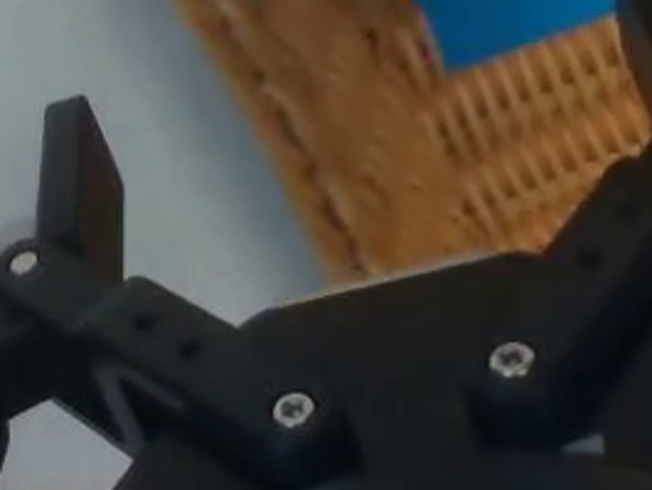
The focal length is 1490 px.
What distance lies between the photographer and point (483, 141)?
38.8cm

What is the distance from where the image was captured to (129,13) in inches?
14.33

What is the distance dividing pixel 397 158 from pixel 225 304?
0.087m

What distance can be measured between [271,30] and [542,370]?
18.4 cm

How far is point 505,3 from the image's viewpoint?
0.991 feet

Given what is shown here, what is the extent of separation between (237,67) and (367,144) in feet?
0.175

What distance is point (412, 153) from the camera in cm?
37.1

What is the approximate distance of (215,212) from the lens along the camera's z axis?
406 millimetres

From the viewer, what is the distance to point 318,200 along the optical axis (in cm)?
33.3

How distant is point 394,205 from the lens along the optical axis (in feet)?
1.180

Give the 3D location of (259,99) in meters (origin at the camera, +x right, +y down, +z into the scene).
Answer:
(-0.014, -0.030, 0.311)

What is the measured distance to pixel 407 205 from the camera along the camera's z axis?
0.367 m

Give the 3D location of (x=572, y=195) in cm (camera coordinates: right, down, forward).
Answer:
(6.4, -1.3, 40.1)

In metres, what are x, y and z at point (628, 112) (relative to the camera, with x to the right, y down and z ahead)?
(0.075, -0.033, 0.388)

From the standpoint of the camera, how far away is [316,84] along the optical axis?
32.6 cm
